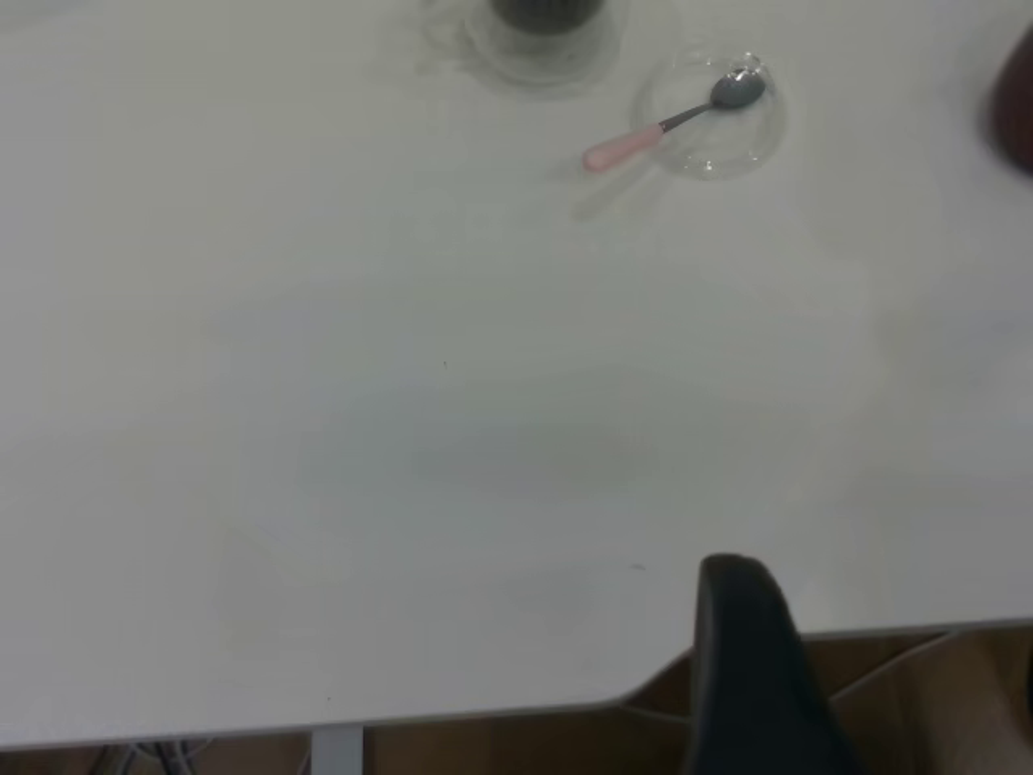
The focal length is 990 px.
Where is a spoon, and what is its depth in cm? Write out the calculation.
Location: (740, 87)
Endpoints: (590, 170), (760, 78)
Apparent size = sqrt((760 - 590)**2 + (170 - 78)**2) = 193 px
Actual size ~ 11.8 cm
Distance = focal length * actual size / apparent size = 990 * 11.8 / 193 = 60.5 cm
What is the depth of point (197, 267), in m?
0.55
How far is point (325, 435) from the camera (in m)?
0.50
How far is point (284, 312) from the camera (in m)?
0.54
